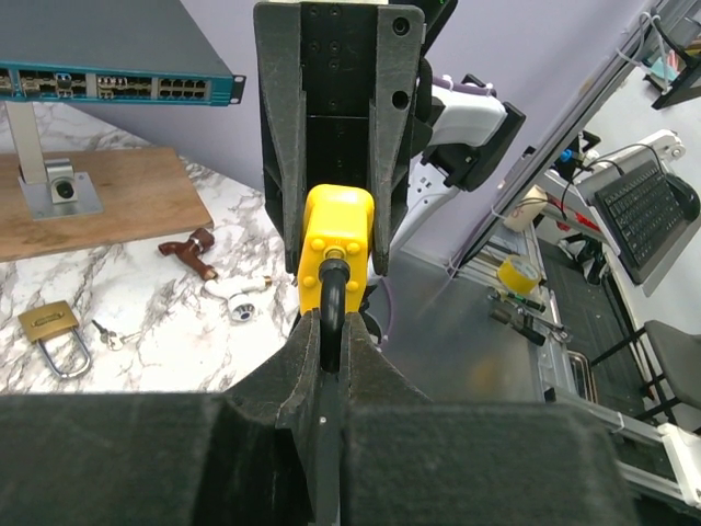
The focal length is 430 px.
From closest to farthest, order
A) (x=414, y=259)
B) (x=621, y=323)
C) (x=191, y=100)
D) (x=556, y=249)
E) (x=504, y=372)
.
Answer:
(x=191, y=100) → (x=504, y=372) → (x=414, y=259) → (x=621, y=323) → (x=556, y=249)

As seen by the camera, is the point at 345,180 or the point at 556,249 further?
the point at 556,249

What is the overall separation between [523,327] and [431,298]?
8.68 inches

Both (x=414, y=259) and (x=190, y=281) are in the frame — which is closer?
(x=190, y=281)

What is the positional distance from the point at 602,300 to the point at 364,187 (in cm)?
302.0

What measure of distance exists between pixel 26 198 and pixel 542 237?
3.02m

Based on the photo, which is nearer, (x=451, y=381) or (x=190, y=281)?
(x=190, y=281)

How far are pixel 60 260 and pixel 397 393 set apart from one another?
72.5 centimetres

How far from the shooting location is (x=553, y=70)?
70.4 cm

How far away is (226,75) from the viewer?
1.810 ft

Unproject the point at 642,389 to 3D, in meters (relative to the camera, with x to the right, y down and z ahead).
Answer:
(1.575, 0.660, 2.313)

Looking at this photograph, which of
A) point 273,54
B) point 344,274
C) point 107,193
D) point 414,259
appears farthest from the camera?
point 414,259

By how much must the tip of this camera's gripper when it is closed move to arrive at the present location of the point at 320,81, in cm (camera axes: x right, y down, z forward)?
(-1.0, -11.3, 6.6)

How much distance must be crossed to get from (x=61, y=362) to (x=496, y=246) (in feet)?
3.19

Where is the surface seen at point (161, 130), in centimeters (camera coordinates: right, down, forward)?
(-40.4, -28.9, 89.6)

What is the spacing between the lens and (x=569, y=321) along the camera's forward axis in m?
2.47

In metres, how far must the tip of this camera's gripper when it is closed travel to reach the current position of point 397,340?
0.67

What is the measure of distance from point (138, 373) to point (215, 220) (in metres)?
0.33

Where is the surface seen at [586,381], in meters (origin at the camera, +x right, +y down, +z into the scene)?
(0.660, 0.321, 1.204)

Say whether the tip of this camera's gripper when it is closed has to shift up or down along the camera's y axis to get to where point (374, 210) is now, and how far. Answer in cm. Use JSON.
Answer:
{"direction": "up", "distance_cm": 4.3}

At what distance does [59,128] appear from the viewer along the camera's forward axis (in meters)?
0.81

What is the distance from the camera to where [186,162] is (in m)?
0.89

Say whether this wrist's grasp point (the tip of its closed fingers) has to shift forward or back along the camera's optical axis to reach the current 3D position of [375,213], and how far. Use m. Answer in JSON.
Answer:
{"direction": "forward", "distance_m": 0.034}

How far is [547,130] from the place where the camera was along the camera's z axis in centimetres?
77.1

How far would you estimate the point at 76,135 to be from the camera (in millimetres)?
820

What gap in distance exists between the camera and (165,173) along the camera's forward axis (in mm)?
827

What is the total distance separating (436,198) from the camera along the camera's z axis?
0.59m
